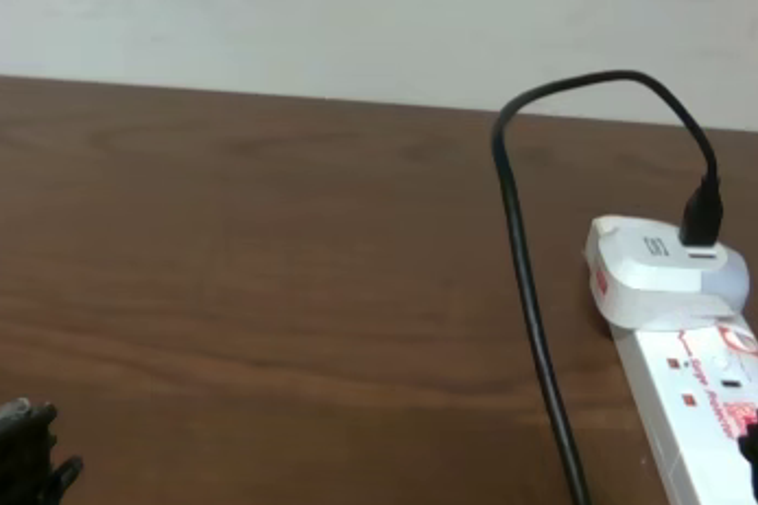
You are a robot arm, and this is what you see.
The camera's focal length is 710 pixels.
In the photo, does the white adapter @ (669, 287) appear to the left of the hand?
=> no
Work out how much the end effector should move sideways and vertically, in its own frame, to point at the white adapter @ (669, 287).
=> The sideways and vertical offset from the gripper's axis to the white adapter @ (669, 287) is 129 millimetres right and 100 millimetres down.
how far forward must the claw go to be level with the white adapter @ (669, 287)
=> Along the gripper's pointing direction, the white adapter @ (669, 287) lies ahead of the fingertips by 213 millimetres.
